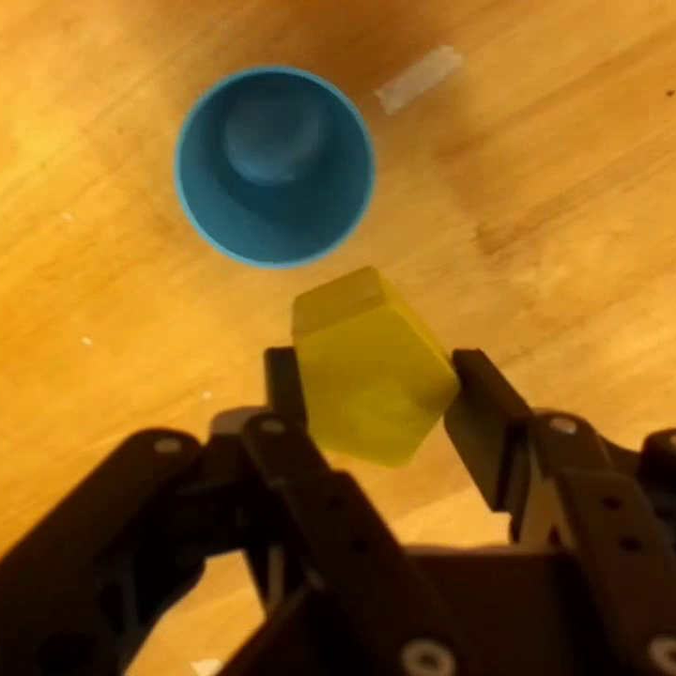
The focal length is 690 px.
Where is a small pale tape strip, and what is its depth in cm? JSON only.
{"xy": [418, 80], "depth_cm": 34.7}
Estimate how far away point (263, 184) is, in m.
0.362
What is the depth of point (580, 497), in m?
0.100
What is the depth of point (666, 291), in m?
0.393
